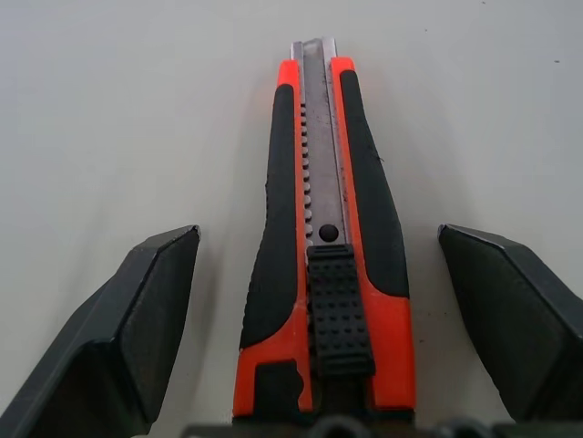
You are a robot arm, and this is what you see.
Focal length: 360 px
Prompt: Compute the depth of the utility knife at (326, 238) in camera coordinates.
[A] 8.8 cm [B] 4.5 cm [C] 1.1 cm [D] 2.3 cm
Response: A

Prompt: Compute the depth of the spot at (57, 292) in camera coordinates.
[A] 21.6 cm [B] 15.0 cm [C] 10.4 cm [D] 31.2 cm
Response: C

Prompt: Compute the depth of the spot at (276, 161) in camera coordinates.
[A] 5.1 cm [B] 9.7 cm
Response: B

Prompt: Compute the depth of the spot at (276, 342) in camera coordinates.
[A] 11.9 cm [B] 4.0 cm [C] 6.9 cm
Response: C

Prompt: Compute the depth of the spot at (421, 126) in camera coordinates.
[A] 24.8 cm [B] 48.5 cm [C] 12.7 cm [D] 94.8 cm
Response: C

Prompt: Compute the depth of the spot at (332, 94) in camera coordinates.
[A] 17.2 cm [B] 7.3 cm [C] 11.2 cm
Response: C

